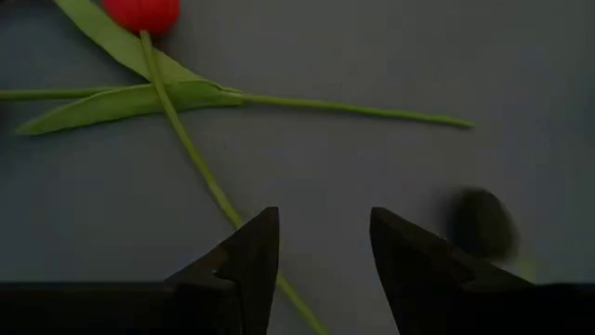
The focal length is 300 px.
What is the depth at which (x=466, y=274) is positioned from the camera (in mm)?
60

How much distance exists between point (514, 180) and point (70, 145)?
0.963ft

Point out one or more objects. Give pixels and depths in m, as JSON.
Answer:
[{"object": "red tulip", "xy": [142, 14], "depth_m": 0.148}]

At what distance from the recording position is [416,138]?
212 mm

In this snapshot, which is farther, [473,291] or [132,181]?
[132,181]

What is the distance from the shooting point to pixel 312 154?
0.603 feet

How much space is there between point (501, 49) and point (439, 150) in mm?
131

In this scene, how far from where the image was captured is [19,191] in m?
0.134

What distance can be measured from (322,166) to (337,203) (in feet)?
0.079

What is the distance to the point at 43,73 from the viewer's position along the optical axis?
0.148 meters

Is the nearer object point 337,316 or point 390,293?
point 390,293

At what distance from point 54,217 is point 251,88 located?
0.387 feet

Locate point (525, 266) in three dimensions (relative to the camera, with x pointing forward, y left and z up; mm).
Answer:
(217, -165, -70)

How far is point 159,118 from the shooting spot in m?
0.160

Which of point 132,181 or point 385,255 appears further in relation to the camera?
point 132,181

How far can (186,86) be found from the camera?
0.160 metres

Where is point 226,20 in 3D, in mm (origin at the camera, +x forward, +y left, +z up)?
(186, 45, 93)

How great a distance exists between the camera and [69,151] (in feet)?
0.472
